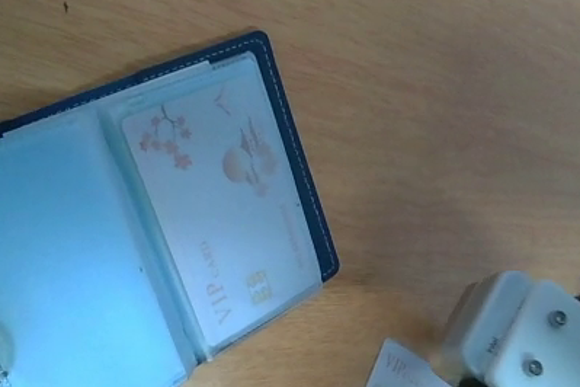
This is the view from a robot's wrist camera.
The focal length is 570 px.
In a largest-first ranking, would it be wrong to place the card holder @ (102, 237) behind the pale credit card @ (205, 146)? Yes.
Which would you need a bigger bag to carry, the pale credit card @ (205, 146) or the card holder @ (102, 237)? The card holder.
